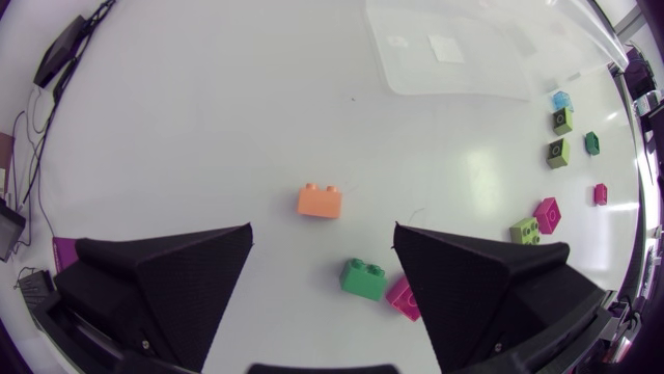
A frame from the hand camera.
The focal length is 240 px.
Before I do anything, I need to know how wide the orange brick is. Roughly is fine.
2 centimetres

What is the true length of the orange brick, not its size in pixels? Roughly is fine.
3 centimetres

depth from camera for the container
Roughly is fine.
23 centimetres

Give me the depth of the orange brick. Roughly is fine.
17 centimetres

